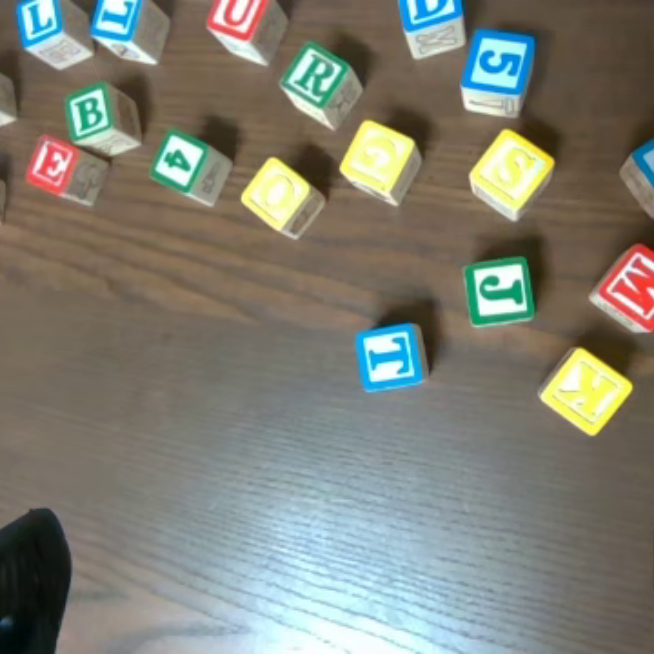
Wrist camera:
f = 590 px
the yellow block near <584, 391> distance from fingertips	0.207 m
lateral correction for the blue-lettered cube near <391, 346>	Right by 0.021 m
forward gap from fingertips along the approach axis to the blue-lettered cube near <391, 346>	0.191 m
